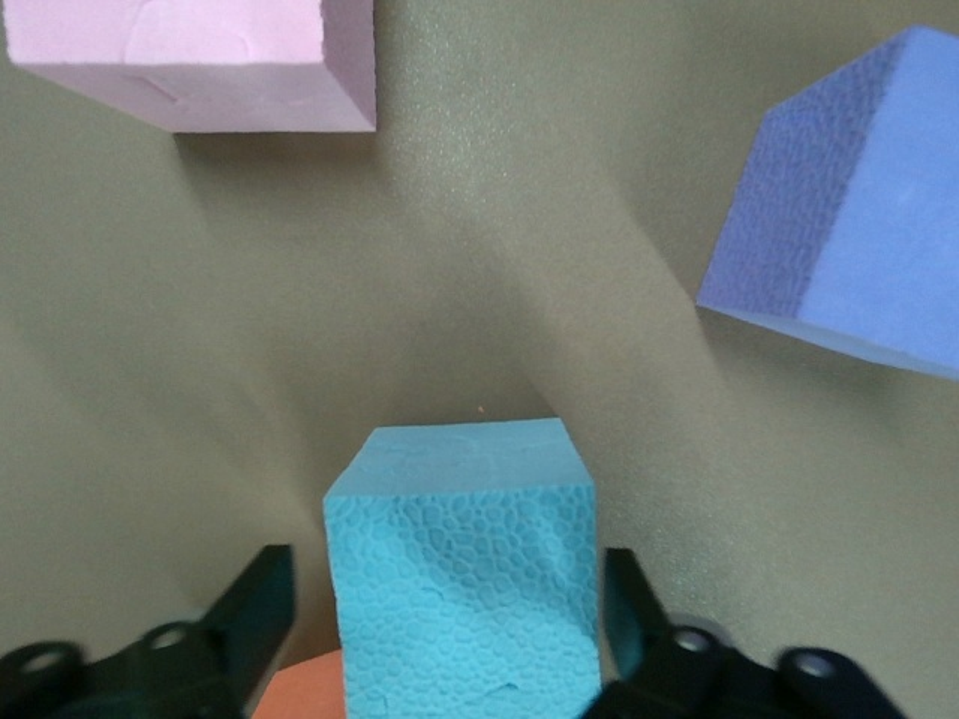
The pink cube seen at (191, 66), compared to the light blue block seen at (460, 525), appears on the left side in the image.
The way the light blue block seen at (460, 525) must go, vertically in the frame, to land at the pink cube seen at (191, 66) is up.
